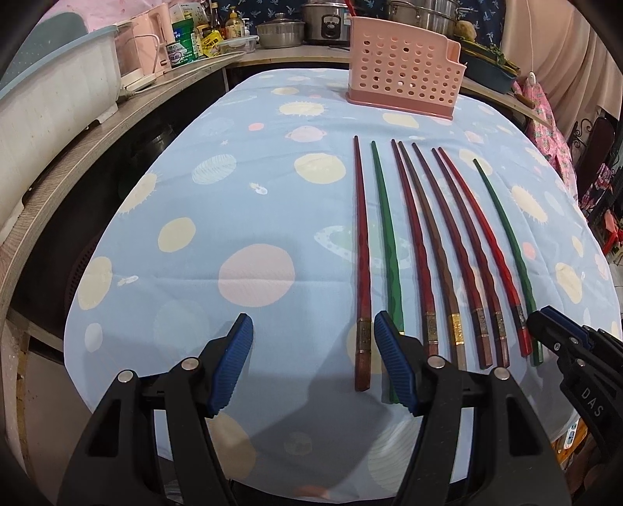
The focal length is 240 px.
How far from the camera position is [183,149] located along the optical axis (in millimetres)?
239

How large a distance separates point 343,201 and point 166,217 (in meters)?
0.150

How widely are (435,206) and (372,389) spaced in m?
0.153

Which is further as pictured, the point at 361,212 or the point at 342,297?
the point at 361,212

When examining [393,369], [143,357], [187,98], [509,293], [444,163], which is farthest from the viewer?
[187,98]

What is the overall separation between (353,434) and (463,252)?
0.143 meters

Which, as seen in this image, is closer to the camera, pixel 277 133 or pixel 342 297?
pixel 342 297

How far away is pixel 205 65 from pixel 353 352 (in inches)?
21.79

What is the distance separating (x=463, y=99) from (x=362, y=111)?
37.5 centimetres

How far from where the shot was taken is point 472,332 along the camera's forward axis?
0.121 metres

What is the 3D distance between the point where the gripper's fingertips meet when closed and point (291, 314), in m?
0.012

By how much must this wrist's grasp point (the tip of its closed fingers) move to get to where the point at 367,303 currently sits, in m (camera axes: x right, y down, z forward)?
(0.032, -0.005, 0.005)

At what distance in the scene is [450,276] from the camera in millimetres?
143

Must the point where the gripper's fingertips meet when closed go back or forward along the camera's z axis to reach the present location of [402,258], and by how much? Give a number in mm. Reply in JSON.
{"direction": "forward", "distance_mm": 23}

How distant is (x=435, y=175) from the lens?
208 mm

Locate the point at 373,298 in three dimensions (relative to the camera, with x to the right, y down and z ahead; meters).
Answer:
(0.036, 0.028, 0.137)

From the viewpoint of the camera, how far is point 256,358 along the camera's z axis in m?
0.117

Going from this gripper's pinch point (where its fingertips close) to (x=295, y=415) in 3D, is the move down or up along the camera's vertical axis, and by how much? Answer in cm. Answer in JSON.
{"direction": "down", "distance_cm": 4.7}

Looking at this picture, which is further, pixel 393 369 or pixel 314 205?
pixel 314 205

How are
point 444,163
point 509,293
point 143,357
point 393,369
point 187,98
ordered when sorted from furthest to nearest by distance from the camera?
point 187,98
point 444,163
point 509,293
point 143,357
point 393,369

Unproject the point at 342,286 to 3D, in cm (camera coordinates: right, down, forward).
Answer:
(1.8, 2.0, 14.2)

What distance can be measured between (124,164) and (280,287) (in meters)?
0.597

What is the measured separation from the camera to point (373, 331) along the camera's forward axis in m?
0.126

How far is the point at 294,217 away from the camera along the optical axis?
17.3cm

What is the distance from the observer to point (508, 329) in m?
0.120

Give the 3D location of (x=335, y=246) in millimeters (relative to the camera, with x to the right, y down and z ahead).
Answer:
(16, -4, 158)

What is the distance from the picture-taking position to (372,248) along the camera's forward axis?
0.519 feet
